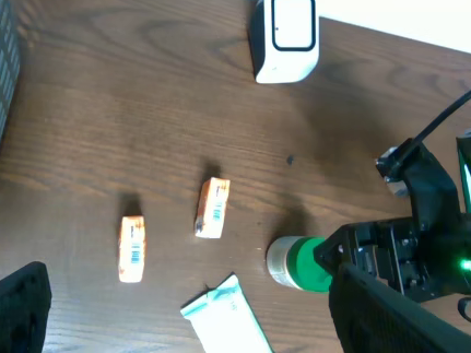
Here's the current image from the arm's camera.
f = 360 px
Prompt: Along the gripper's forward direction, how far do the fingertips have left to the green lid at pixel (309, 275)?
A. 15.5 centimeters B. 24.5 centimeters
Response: B.

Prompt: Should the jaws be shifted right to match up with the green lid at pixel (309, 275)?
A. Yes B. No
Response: A.

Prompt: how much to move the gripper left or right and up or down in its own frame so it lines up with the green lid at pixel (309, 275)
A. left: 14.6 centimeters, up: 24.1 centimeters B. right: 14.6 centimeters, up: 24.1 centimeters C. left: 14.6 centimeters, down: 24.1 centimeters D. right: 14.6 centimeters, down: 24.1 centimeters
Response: D.

